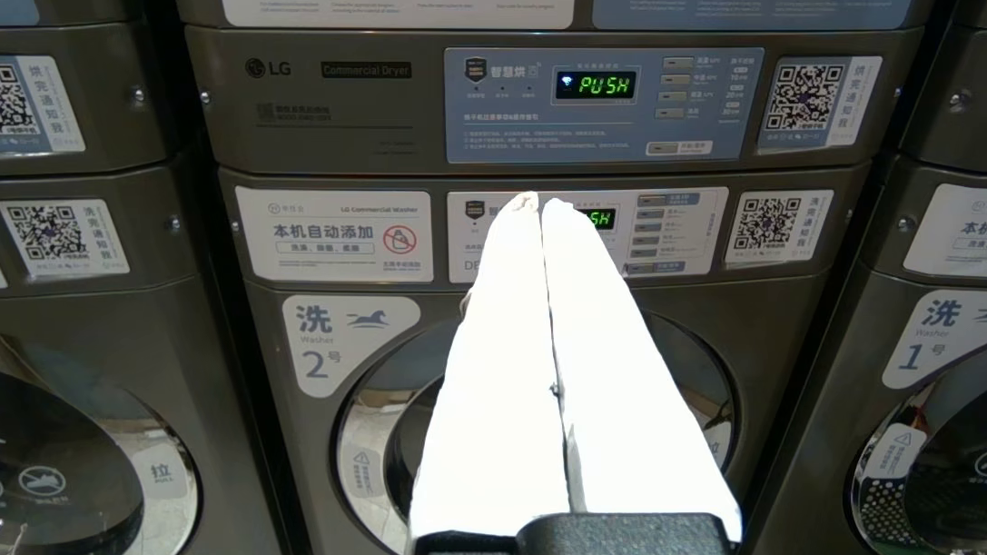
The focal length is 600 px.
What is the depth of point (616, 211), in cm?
59.3
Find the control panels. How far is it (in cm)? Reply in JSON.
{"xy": [595, 106], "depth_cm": 53.5}
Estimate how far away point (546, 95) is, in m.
0.527
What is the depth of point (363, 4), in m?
0.482
